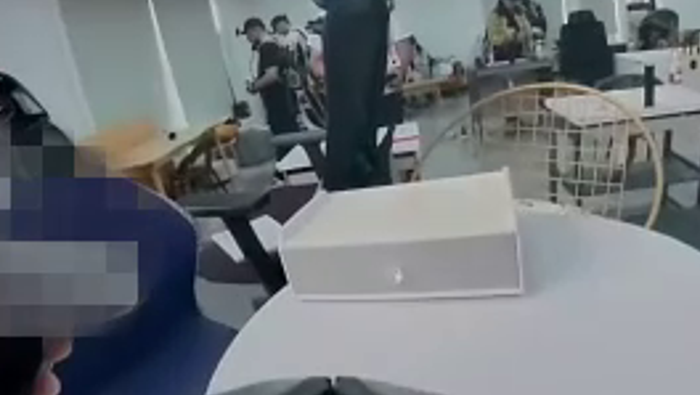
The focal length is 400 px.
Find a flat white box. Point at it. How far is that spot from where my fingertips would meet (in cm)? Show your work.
Where the fingertips would meet: at (317, 372), depth ≈ 10.7 cm
Flat white box: at (407, 231), depth ≈ 37.8 cm
Forward = object depth - fingertip depth = 37.8 - 10.7 = 27.1 cm
Right of the fingertips ≈ 7.0 cm
Down from the fingertips ≈ -0.8 cm
Distance = √(forward² + right² + down²) = √(27.1² + 7.0² + (-0.8)²) = 28.0 cm
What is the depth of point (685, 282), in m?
0.30
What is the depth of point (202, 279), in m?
1.03
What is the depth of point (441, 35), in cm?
548.6
